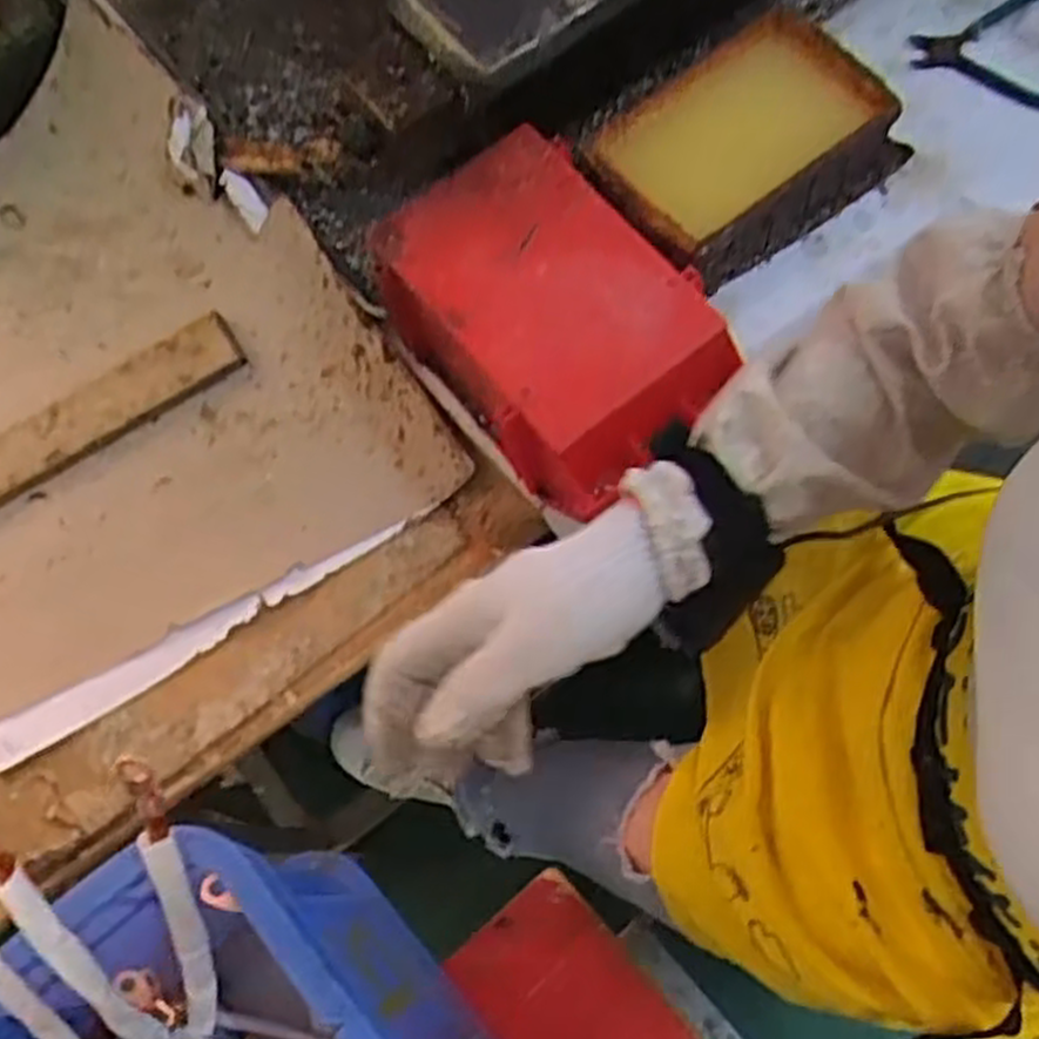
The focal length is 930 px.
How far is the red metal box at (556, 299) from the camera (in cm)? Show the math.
Opposite edges: (421, 193), (647, 457)
Real size ≈ 23.5 cm
Apparent size = √((647 - 421)² + (457 - 193)²) = 348 px
Depth = focal length · real size / apparent size = 930 · 23.5 / 348 = 62.8 cm
